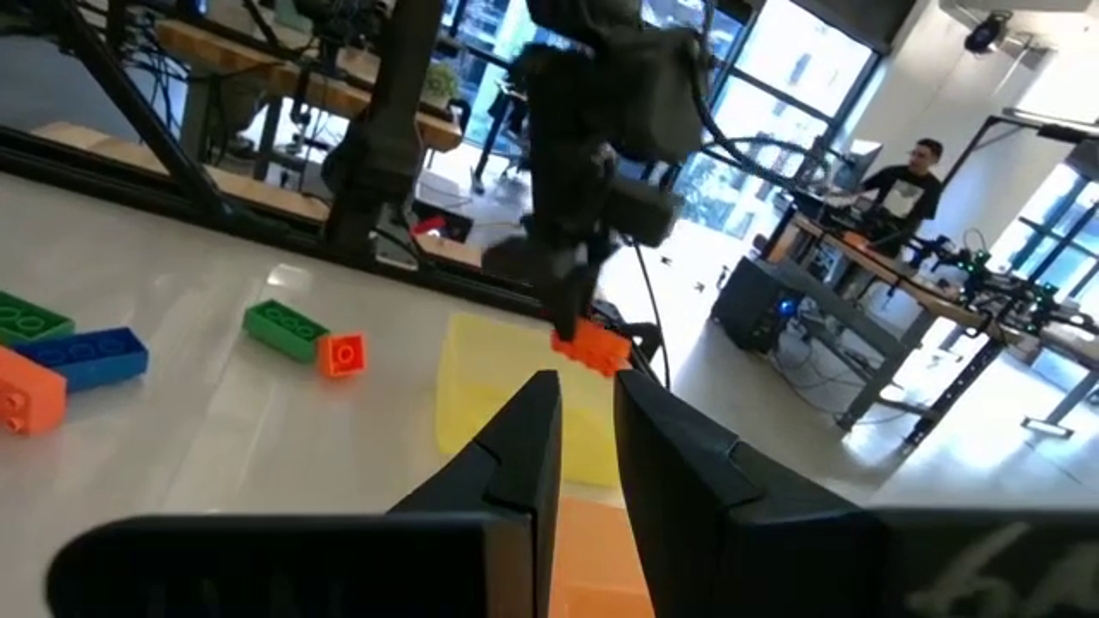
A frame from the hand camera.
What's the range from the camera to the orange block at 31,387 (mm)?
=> 305 mm from the camera.
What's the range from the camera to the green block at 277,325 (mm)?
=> 459 mm from the camera.
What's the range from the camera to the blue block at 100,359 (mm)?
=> 353 mm from the camera.
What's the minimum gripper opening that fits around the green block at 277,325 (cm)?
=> Probably around 3.4 cm.
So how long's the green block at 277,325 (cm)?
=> Somewhere around 6.6 cm.
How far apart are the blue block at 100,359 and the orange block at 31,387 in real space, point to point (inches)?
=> About 1.9 in apart.
